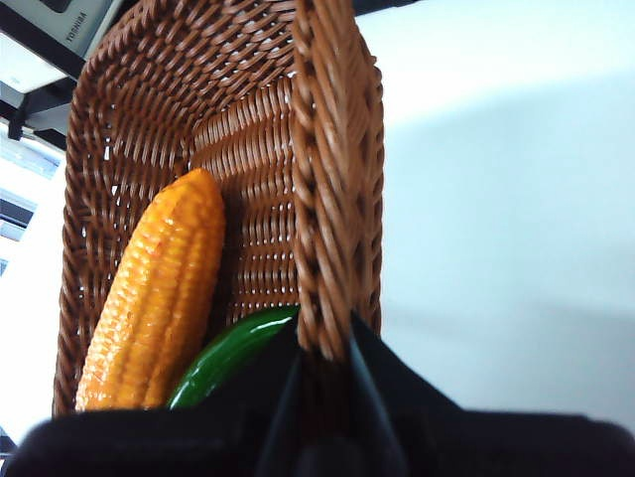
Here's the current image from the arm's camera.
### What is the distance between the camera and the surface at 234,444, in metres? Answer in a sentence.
The z-distance from the camera to the surface at 234,444 is 0.057 m.

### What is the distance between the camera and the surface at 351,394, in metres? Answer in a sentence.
The z-distance from the camera to the surface at 351,394 is 0.110 m.

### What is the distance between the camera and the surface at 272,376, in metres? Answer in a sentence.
The z-distance from the camera to the surface at 272,376 is 0.091 m.

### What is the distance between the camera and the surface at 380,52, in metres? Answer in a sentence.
The z-distance from the camera to the surface at 380,52 is 0.455 m.

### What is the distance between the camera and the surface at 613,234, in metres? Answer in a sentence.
The z-distance from the camera to the surface at 613,234 is 0.264 m.

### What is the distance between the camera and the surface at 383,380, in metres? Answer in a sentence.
The z-distance from the camera to the surface at 383,380 is 0.090 m.

